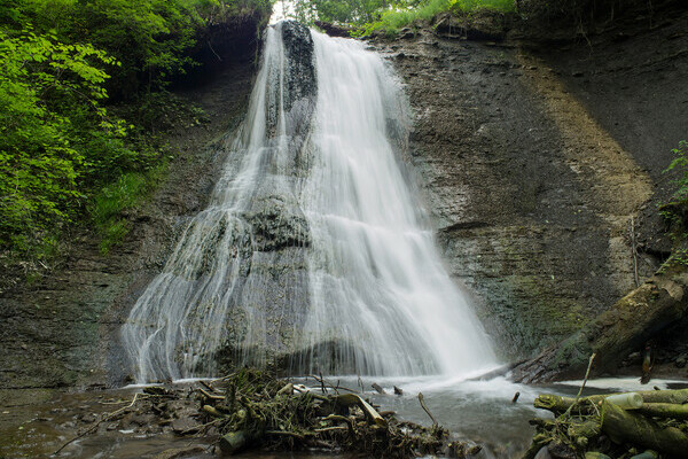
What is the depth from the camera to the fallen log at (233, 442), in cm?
274.2
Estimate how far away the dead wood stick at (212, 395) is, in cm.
329.5
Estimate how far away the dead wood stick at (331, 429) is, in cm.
292.4
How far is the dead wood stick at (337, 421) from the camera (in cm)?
290.0
